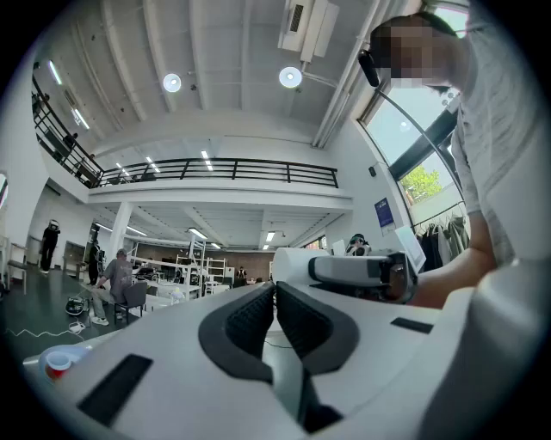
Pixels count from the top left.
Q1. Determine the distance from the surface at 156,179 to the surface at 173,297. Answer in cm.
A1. Looks like 341.3cm.

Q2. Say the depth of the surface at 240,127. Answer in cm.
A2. Around 354.3cm.

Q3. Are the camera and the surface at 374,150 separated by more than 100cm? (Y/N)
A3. Y

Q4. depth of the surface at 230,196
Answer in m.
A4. Roughly 2.406m from the viewpoint.

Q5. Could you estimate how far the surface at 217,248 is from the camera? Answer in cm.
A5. It's 582.6cm away.

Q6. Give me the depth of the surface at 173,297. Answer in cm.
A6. Around 75.2cm.

